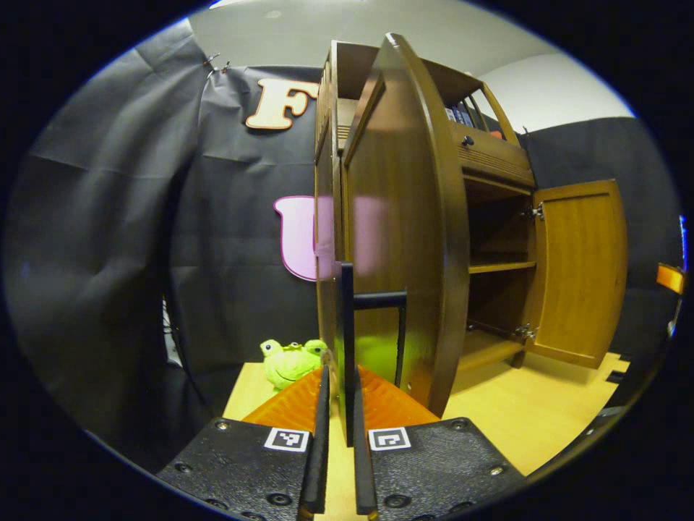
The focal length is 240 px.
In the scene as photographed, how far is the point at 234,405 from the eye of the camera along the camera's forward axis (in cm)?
38.7

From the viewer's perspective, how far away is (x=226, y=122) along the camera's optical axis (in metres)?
0.541

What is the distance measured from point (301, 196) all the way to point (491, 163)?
1.682 ft

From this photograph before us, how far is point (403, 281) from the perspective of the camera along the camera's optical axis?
5.17 inches

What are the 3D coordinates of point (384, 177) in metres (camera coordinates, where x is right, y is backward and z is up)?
(0.027, -0.157, 0.068)

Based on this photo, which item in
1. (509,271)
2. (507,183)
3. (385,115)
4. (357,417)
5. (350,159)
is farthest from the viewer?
(509,271)

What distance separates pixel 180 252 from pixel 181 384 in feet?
1.318

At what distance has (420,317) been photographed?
0.357ft

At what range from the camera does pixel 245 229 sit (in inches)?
23.79

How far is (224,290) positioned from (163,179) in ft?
1.242

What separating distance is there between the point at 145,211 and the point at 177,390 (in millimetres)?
507

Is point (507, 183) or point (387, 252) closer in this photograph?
point (387, 252)

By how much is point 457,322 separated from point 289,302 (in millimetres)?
614

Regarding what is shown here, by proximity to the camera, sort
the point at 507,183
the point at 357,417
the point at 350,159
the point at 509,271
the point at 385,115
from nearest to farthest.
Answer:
1. the point at 357,417
2. the point at 385,115
3. the point at 350,159
4. the point at 507,183
5. the point at 509,271

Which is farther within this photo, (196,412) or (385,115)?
(196,412)

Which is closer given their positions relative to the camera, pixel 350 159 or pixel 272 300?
pixel 350 159

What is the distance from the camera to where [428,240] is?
0.336ft

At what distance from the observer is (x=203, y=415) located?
426 millimetres

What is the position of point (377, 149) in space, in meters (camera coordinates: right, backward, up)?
(0.025, -0.168, 0.103)

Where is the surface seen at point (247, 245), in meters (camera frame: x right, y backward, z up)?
(-0.279, -0.607, 0.048)

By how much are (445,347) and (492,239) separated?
67.1 cm

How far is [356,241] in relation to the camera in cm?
25.7

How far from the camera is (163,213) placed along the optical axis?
1.285ft
